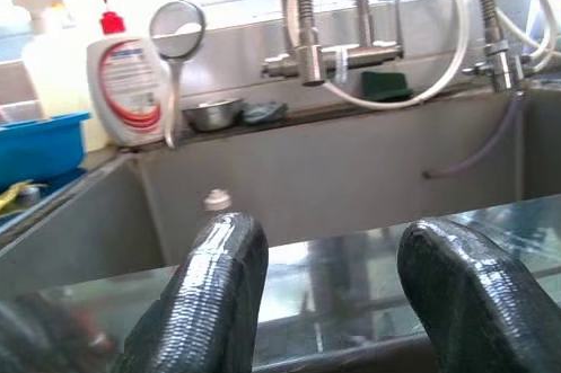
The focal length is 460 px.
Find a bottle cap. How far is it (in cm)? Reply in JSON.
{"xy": [217, 200], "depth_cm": 52.4}
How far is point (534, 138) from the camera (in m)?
0.583
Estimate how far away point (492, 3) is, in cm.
46.0
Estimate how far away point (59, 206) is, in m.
0.365
